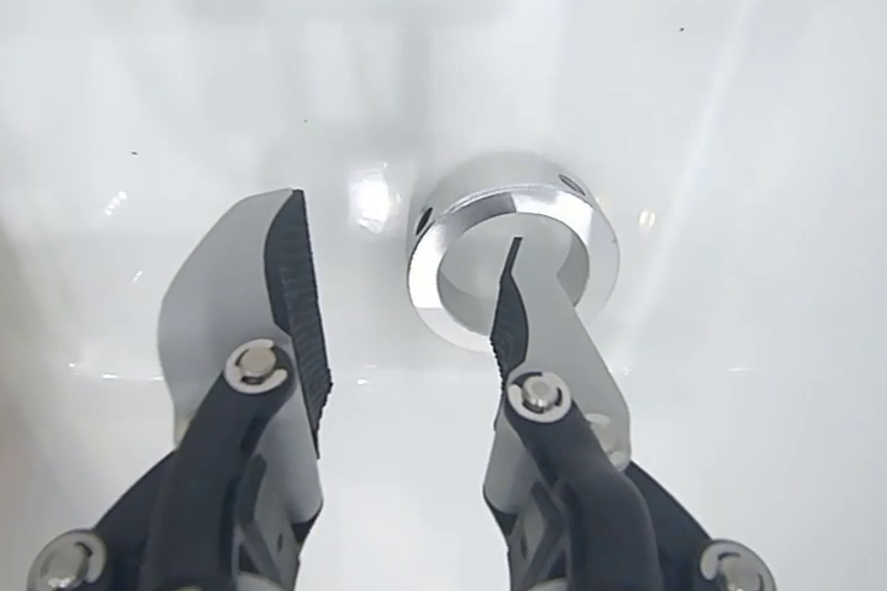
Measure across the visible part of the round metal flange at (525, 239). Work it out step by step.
Real size ≈ 4.6 cm
Edge pixels: (409, 278), (604, 214)
Apparent size = √((604 - 409)² + (278 - 214)²) = 205 px
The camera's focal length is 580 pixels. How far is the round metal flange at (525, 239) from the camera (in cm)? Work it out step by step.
Distance = focal length × real size / apparent size = 580 × 4.6 / 205 = 13.0 cm
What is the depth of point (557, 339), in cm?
10.4
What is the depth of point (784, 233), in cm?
14.9
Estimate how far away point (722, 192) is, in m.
0.142
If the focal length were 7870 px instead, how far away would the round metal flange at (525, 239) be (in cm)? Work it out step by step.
Distance = focal length × real size / apparent size = 7870 × 4.6 / 205 = 176.6 cm
